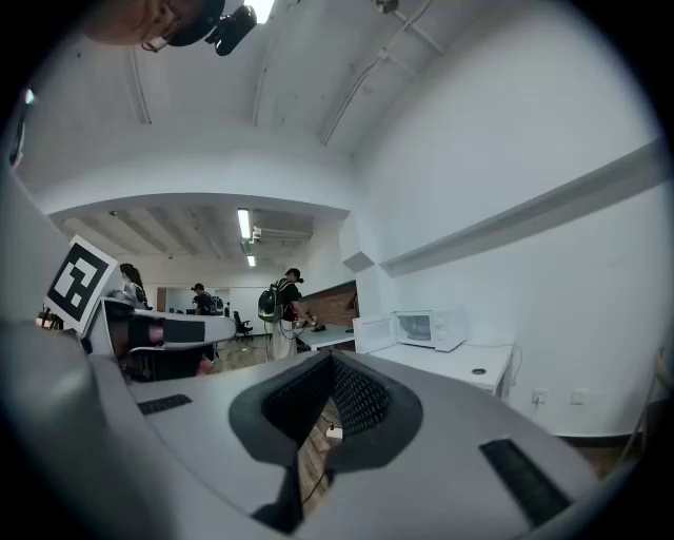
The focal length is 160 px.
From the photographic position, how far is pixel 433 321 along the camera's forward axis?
859 millimetres

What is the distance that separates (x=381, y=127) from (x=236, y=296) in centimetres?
609.0

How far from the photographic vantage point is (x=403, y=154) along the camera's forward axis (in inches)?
47.30

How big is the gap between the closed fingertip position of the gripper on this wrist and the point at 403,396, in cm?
6.4

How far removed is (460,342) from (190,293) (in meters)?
7.049

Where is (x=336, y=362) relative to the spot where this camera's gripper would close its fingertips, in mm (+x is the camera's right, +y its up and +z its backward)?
(8, -8, 9)

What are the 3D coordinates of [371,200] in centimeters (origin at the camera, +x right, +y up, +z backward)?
(39.6, 77.5, -166.2)

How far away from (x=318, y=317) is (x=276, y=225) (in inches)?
95.11

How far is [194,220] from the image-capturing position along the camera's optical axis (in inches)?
114.57

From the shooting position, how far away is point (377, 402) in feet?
0.198

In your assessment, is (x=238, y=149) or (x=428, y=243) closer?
(x=428, y=243)

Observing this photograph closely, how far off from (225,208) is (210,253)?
3.162 metres

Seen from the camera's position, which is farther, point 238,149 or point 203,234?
point 203,234

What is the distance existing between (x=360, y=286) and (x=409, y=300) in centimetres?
58.1

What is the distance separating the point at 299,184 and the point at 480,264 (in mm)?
1732

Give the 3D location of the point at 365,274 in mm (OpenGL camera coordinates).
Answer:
(335, -47, -1734)

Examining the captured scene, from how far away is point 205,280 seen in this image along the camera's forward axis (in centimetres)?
485.7

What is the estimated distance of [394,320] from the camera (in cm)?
114.2

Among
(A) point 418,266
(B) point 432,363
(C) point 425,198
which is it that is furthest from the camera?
(A) point 418,266

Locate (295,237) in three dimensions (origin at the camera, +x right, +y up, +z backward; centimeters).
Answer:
(-95.3, 77.5, -365.5)

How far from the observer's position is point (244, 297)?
5.241 metres

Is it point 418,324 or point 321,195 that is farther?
point 321,195

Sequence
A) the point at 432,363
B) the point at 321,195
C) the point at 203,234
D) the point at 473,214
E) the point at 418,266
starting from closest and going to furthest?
the point at 432,363 < the point at 473,214 < the point at 418,266 < the point at 321,195 < the point at 203,234

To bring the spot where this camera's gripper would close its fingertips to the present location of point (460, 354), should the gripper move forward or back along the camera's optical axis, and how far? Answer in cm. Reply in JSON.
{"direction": "forward", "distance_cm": 57.9}

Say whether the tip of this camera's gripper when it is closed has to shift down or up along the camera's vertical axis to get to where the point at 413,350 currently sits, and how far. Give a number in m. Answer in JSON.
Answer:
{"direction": "down", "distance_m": 0.471}

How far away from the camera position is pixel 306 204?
154.2cm

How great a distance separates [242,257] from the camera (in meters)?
5.554
